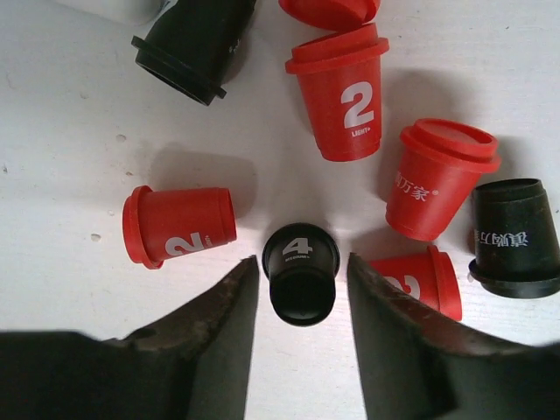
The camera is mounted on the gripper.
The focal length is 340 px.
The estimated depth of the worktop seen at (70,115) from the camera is 15.2 centimetres.
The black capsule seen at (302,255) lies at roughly 13.7 centimetres from the camera.
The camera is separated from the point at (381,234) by 16.3 centimetres.
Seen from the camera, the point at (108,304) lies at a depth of 18.9 centimetres.
